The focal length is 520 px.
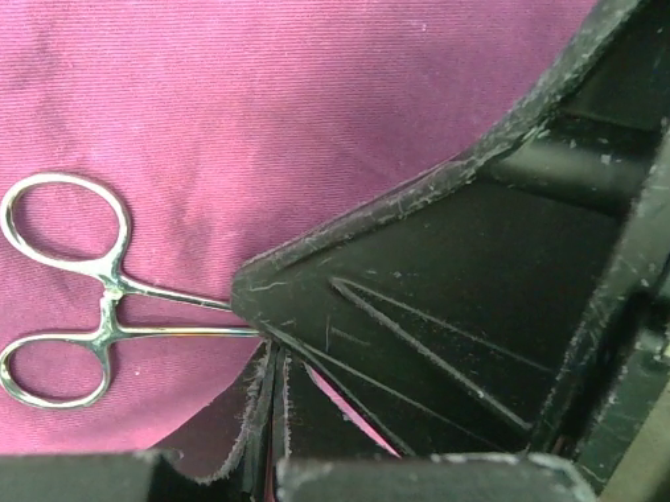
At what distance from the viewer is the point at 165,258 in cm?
13.1

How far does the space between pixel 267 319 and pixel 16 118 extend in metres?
0.072

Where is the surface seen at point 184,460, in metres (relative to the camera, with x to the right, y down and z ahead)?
(-0.020, 0.028, 0.068)

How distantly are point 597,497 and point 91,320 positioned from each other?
0.390 feet

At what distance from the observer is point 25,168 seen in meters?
0.115

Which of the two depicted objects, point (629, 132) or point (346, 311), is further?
point (346, 311)

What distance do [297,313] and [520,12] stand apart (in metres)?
0.092

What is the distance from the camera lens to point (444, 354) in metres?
0.096

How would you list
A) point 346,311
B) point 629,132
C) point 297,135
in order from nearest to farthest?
point 629,132 < point 346,311 < point 297,135

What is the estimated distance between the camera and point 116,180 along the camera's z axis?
4.76 inches

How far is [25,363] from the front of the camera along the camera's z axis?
132 millimetres

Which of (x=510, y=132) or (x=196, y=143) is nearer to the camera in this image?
(x=510, y=132)

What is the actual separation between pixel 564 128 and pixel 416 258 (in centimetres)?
3.3

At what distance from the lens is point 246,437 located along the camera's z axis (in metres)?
0.080

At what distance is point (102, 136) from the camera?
117 mm

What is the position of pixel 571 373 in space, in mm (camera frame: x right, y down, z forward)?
(32, 17, 71)

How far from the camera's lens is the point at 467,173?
7.8 centimetres

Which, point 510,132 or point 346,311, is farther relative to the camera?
point 346,311

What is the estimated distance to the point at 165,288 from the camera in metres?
0.134

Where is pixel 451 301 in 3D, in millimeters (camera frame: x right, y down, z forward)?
(20, 9, 92)

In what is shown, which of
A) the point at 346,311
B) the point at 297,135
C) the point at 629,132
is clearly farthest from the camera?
the point at 297,135

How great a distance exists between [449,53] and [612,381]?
91 millimetres

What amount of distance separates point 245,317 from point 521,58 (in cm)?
9.6
